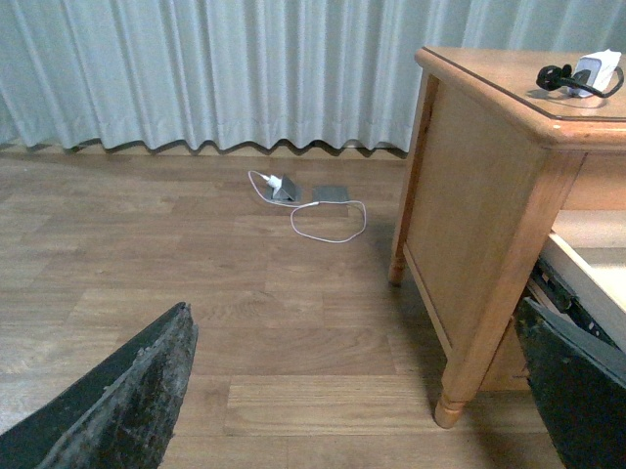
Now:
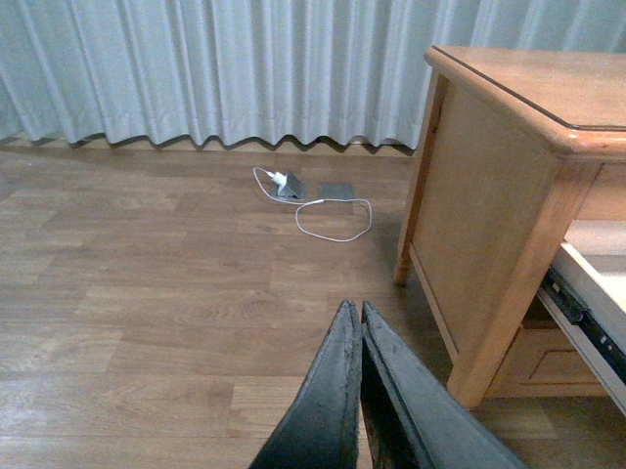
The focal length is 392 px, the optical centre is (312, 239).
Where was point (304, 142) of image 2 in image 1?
[299, 146]
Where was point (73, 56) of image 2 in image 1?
[69, 62]
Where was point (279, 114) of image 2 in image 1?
[273, 119]
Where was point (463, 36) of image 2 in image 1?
[454, 38]
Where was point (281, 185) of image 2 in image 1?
[276, 188]
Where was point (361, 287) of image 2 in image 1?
[356, 287]
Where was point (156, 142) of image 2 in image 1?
[152, 147]
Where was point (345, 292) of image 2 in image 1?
[340, 292]
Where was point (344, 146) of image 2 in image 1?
[339, 149]
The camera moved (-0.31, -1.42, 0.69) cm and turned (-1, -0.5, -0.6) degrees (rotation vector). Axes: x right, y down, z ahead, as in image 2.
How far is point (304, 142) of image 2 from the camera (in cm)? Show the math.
Same point in image 1: (299, 146)
Lens distortion: small
With the camera's turn undone = (299, 146) rotated by (1, 0.5, 0.6) degrees = (303, 139)
Disparity in y = 139 − 142 = -3 px, too small to triangulate
Depth ≈ 160.4 cm
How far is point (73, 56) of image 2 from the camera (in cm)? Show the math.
Same point in image 1: (69, 62)
Lens distortion: small
With the camera's turn undone = (69, 62) rotated by (1, 0.5, 0.6) degrees = (74, 52)
Disparity in y = 52 − 56 = -4 px, too small to triangulate
Depth ≈ 137.3 cm
